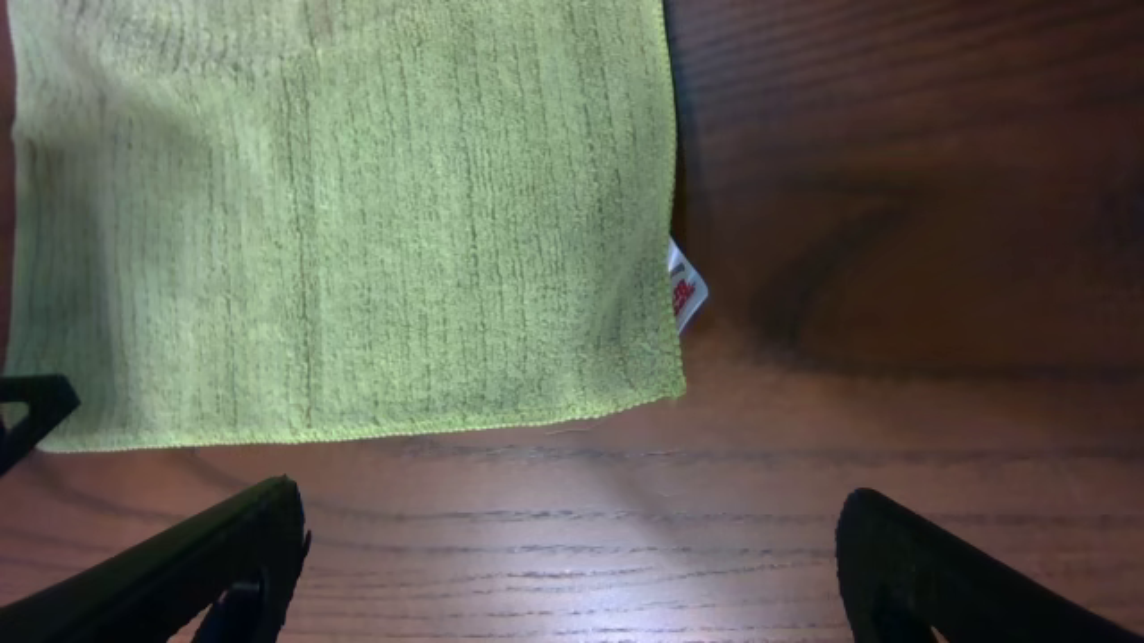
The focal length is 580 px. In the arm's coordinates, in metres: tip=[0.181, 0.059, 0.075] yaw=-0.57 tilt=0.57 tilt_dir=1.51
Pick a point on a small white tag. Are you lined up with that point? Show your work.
Small white tag: at (689, 288)
Going straight down, the gripper lands at: (654, 449)
Error right in the image ≈ 0.011 m
Error up in the image ≈ 0.049 m
Image right, in the arm's axes = (cos(yaw), sin(yaw)) = (cos(-0.57), sin(-0.57)) = (0.842, -0.540)
Image up, in the arm's axes = (-sin(yaw), cos(yaw)) = (0.540, 0.842)
Move = error right × image right + error up × image up = 0.011 × (0.842, -0.540) + 0.049 × (0.540, 0.842) = (0.036, 0.035) m
Goal = tip + move = (0.181, 0.059) + (0.036, 0.035) = (0.217, 0.094) m
Distance to move = √(0.036² + 0.035²) = 0.050 m
Lined up (within 0.02 m)? 0.050 ≥ 0.02, so no
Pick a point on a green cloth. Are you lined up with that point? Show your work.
Green cloth: at (344, 188)
Going straight down, the gripper lands at: (654, 449)
Error right in the image ≈ -0.116 m
Error up in the image ≈ 0.092 m
Image right, in the arm's axes = (cos(yaw), sin(yaw)) = (cos(-0.57), sin(-0.57)) = (0.842, -0.540)
Image up, in the arm's axes = (-sin(yaw), cos(yaw)) = (0.540, 0.842)
Move = error right × image right + error up × image up = -0.116 × (0.842, -0.540) + 0.092 × (0.540, 0.842) = (-0.048, 0.140) m
Goal = tip + move = (0.181, 0.059) + (-0.048, 0.140) = (0.133, 0.199) m
Distance to move = √((-0.048)² + 0.140²) = 0.148 m
Lined up (within 0.02 m)? 0.148 ≥ 0.02, so no
